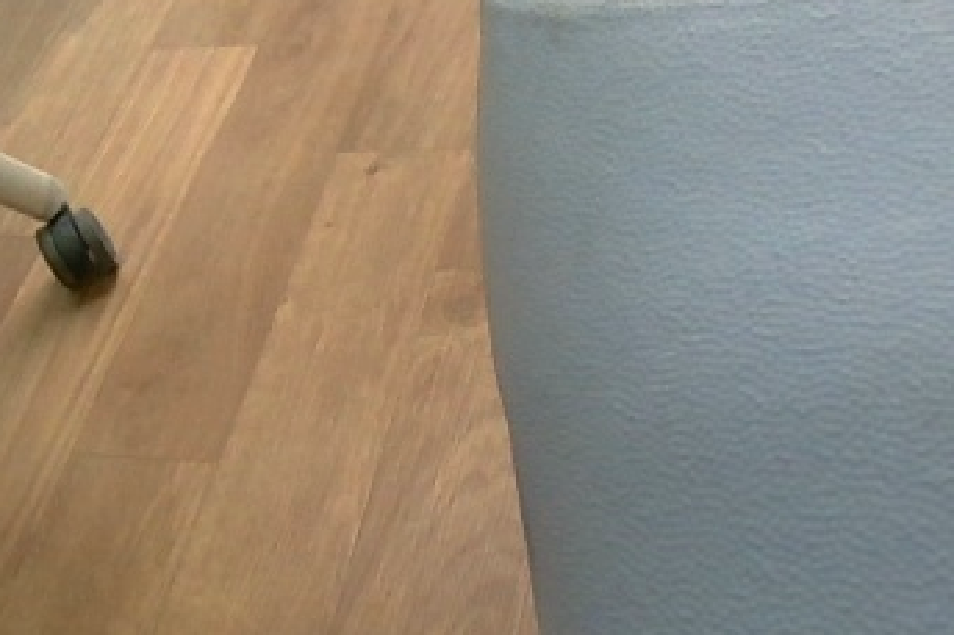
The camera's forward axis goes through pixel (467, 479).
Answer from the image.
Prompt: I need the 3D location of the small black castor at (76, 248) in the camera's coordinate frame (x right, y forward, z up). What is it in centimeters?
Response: (-28.4, 80.2, 16.8)

